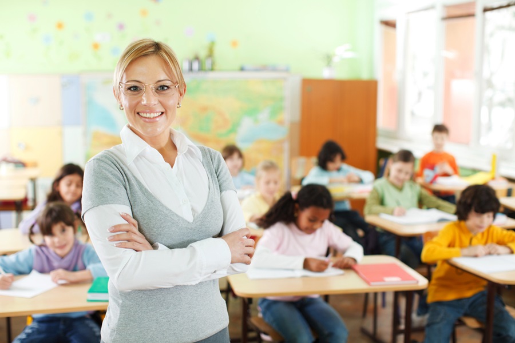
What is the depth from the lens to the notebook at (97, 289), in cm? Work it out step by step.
Edge pixels: (99, 276), (99, 301)
Real size across the line of sight ~ 10.4 cm
Size in pixels = 301 - 276 = 25 px
Focal length ~ 550 px
Depth = focal length * real size / size in pixels = 550 * 10.4 / 25 = 228.8 cm
